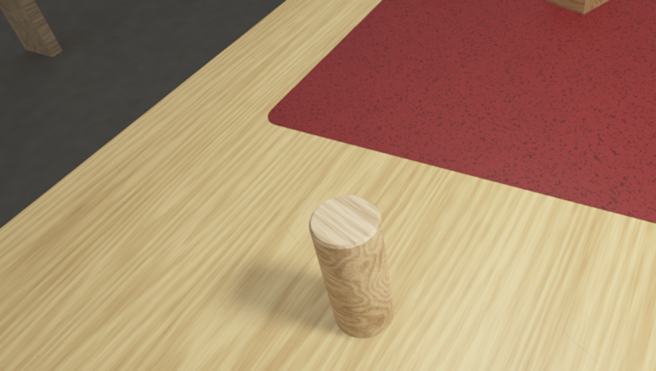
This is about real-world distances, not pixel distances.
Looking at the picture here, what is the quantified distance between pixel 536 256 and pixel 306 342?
5.48 inches

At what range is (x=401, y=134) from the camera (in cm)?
40.9

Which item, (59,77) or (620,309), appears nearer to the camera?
(620,309)

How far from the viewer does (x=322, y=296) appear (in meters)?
0.32

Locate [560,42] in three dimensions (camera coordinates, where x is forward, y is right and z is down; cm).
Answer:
(46.2, 19.8, -12.2)

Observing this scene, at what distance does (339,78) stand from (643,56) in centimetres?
24.4

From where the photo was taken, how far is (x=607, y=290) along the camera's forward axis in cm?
28.8

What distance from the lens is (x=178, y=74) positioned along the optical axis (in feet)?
5.98

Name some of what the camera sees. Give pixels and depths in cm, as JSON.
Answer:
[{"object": "cylinder", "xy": [353, 264], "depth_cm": 24.7}]

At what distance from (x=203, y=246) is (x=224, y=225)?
2.1cm

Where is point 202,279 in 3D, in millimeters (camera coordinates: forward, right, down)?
(340, -79, 59)

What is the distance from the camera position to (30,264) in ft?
1.23

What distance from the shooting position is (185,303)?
1.078 ft

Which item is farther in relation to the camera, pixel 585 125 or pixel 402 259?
pixel 585 125

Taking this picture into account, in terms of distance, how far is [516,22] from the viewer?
0.50 meters

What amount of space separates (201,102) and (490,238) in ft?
0.95

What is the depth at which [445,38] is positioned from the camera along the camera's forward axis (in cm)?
49.9

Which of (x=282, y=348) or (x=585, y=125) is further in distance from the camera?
(x=585, y=125)
